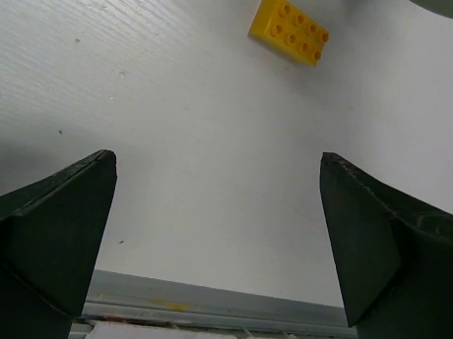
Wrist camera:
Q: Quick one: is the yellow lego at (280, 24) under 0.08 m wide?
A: yes
